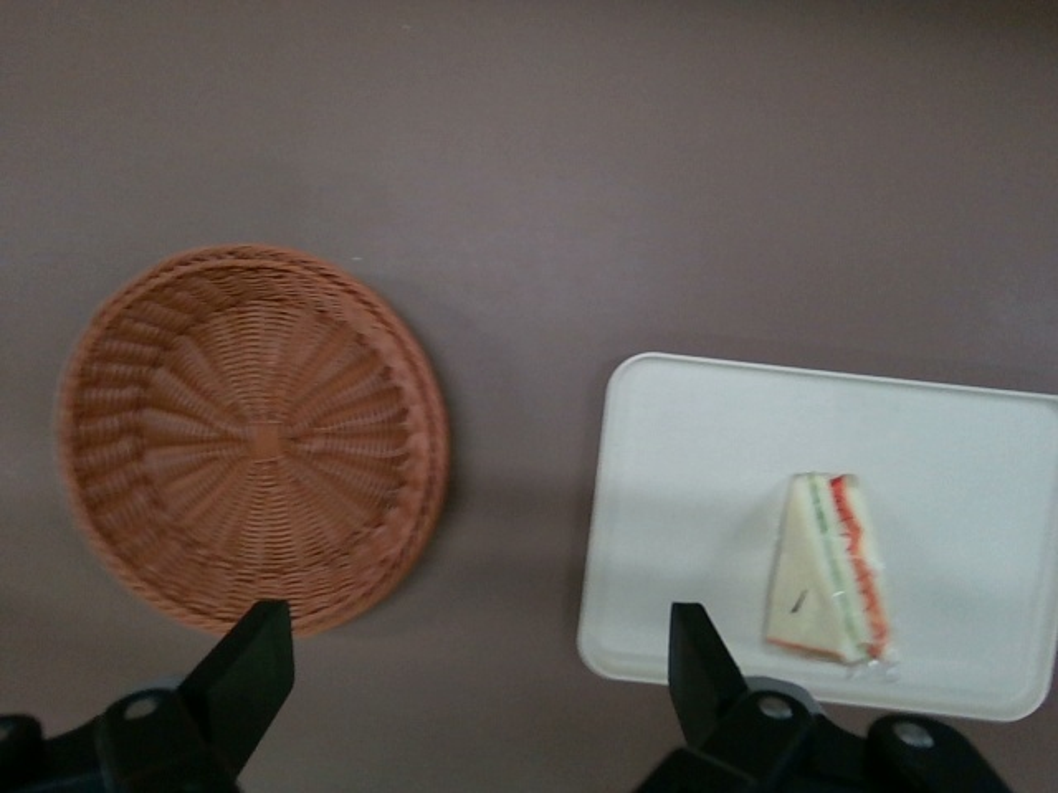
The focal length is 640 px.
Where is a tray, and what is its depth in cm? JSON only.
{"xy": [711, 498], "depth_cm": 51.3}
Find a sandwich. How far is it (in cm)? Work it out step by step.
Position in the image: (827, 565)
Edge pixels: (825, 657), (840, 476)
Span in the image = √((840 - 825)² + (657 - 476)²) = 182 px
True span ≈ 13.8 cm
Distance from the camera = focal length · true span / span in the image = 640 · 13.8 / 182 = 48.5 cm
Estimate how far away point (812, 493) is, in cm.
50.1
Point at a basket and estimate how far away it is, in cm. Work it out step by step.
Position in the image: (253, 433)
Edge pixels: (58, 440), (448, 440)
Span in the image = 448 - 58 = 390 px
True span ≈ 28.9 cm
Distance from the camera = focal length · true span / span in the image = 640 · 28.9 / 390 = 47.4 cm
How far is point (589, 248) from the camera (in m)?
0.502
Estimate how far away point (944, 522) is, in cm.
50.8
